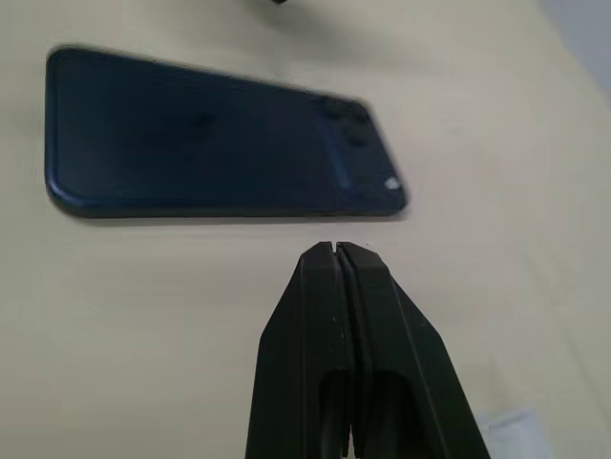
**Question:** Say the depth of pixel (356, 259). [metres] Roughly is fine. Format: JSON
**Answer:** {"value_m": 0.08}

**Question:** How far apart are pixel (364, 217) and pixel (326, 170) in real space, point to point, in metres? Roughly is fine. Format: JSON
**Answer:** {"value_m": 0.03}

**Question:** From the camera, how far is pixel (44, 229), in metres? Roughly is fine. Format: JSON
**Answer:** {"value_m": 0.11}

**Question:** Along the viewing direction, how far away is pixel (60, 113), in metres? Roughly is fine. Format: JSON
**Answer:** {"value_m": 0.13}

